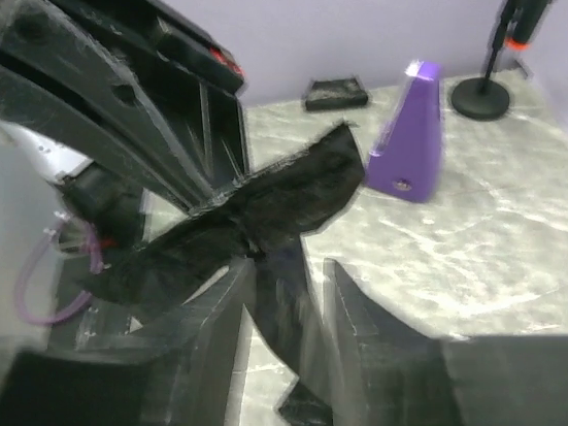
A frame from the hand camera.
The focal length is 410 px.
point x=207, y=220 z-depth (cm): 16.2
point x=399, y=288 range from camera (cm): 53.8
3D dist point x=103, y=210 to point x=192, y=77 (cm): 45.8
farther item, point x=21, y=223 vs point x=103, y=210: point x=21, y=223
